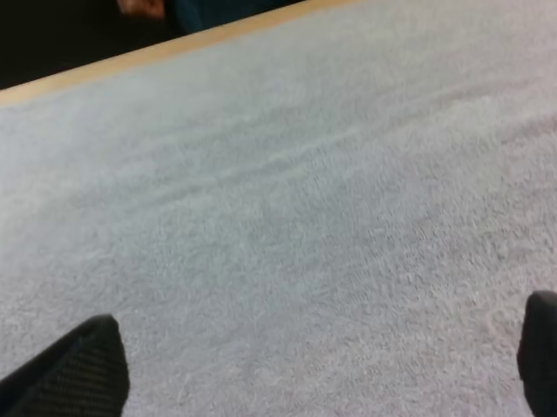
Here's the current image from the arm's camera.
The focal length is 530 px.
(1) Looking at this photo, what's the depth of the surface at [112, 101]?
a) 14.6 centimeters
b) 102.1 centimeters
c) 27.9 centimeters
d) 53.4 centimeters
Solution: d)
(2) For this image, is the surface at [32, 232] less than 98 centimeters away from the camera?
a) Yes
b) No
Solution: a)
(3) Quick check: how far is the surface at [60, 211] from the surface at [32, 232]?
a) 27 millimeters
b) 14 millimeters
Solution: a)
